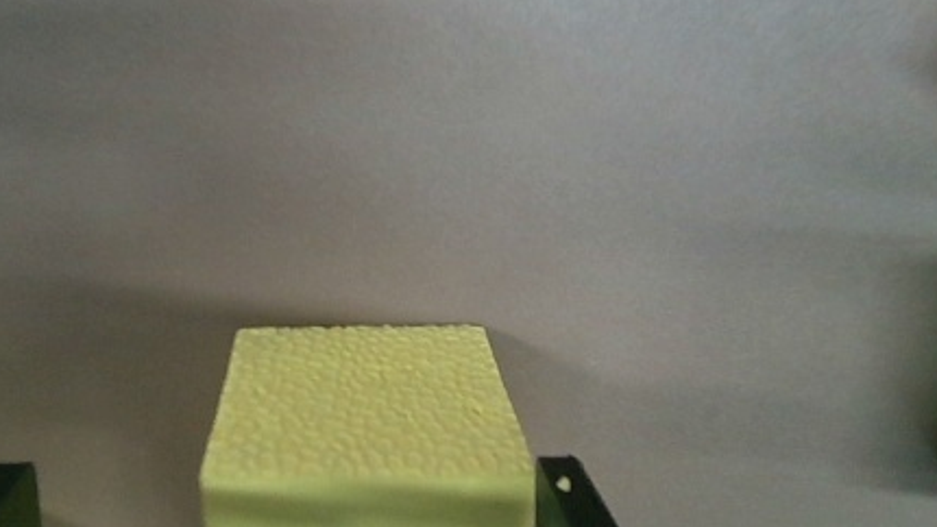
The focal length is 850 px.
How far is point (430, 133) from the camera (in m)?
0.186
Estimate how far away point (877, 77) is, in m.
0.182
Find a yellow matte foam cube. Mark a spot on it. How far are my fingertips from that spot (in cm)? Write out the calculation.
Where the fingertips would meet: pixel (289, 471), depth ≈ 16.4 cm
Yellow matte foam cube: pixel (367, 478), depth ≈ 14.6 cm
Forward = object depth - fingertip depth = 14.6 - 16.4 = -1.8 cm
Right of the fingertips ≈ 1.5 cm
Down from the fingertips ≈ -0.5 cm
Distance = √(forward² + right² + down²) = √((-1.8)² + 1.5² + (-0.5)²) = 2.4 cm
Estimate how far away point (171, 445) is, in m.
0.207
